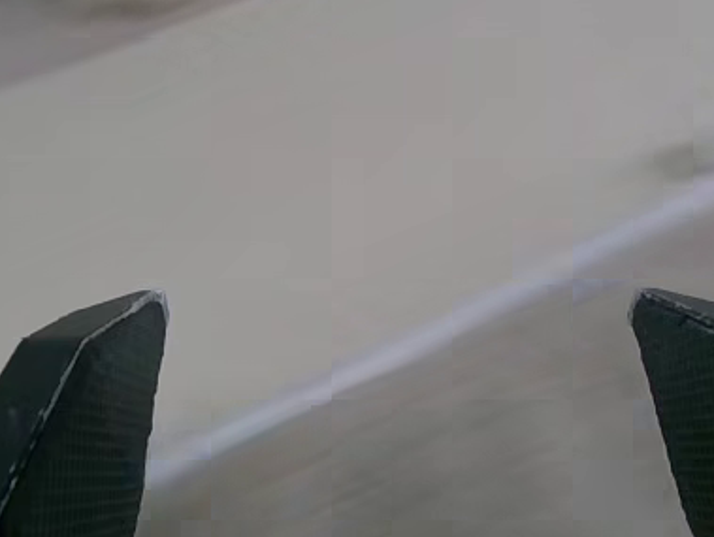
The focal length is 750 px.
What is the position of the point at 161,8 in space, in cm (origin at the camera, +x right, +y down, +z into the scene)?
(-12.5, -16.6, 46.1)

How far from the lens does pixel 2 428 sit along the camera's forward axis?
2.53 inches

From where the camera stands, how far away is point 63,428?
6.8 cm

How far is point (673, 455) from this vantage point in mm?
95

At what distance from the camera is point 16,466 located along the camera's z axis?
0.061 metres

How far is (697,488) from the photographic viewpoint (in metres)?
0.089

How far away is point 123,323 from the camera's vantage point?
8.6 centimetres

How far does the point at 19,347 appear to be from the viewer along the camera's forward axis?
0.249 feet

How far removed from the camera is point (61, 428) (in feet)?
0.220

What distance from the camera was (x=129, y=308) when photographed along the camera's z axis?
0.090m
